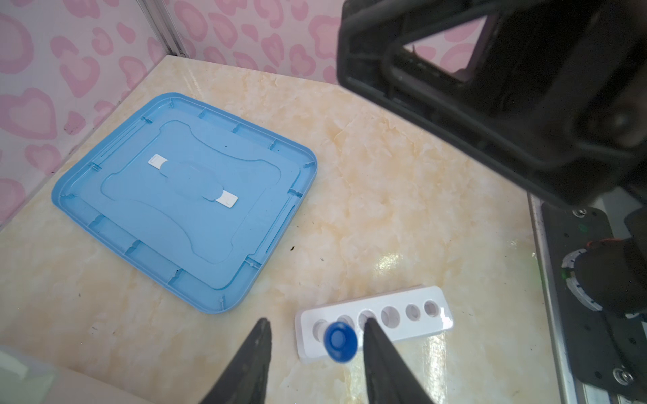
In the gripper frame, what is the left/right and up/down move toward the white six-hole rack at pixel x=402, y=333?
3.2 in right, 4.1 in down.

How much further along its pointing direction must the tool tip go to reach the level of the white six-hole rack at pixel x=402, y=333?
2.8 in.

